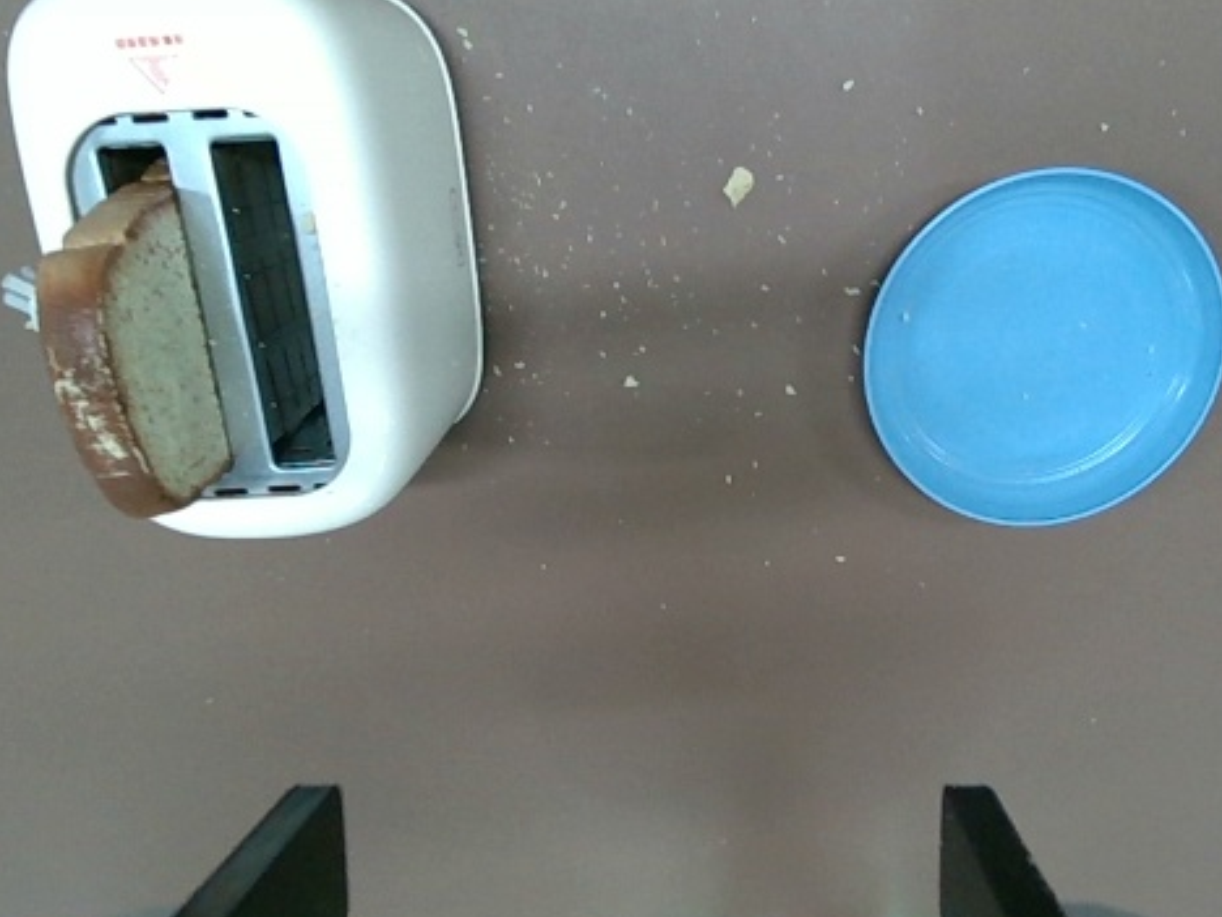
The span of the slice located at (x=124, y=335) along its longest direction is 10.8 cm.
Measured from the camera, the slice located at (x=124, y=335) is 33.1 cm away.
